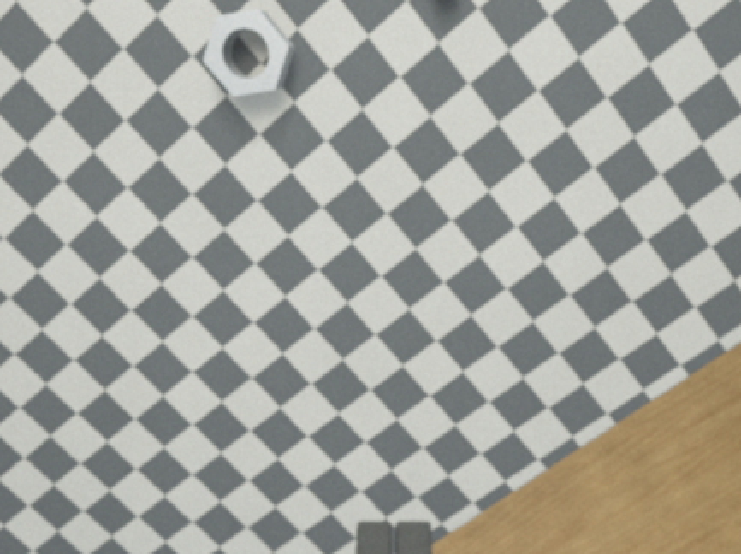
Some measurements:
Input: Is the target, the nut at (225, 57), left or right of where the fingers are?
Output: left
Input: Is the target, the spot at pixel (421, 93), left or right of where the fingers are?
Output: right
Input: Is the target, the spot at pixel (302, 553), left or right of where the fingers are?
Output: left
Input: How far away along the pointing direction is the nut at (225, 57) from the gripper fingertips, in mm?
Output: 234 millimetres
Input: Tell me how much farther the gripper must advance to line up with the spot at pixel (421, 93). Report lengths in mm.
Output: 240 millimetres
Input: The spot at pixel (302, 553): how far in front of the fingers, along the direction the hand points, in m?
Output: 0.172 metres
